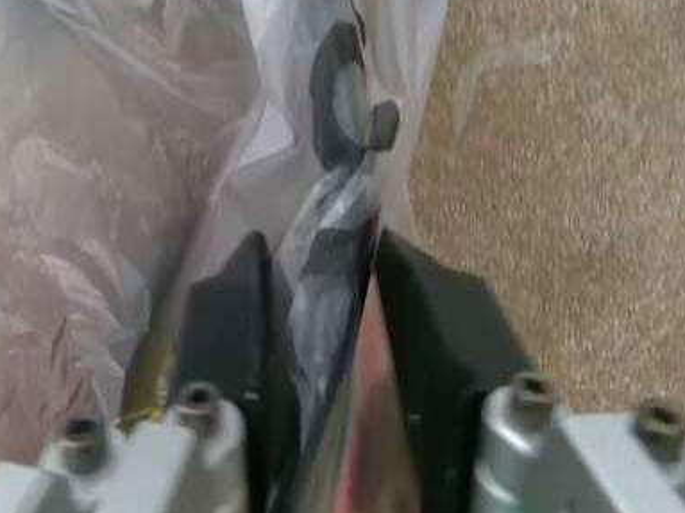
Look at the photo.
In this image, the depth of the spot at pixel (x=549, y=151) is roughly 36.2 cm.
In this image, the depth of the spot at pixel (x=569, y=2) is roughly 37.6 cm.
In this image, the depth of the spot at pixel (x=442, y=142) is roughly 37.3 cm.
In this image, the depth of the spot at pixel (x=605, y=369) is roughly 33.3 cm.
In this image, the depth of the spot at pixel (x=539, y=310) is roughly 34.5 cm.
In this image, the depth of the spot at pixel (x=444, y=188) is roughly 36.7 cm.
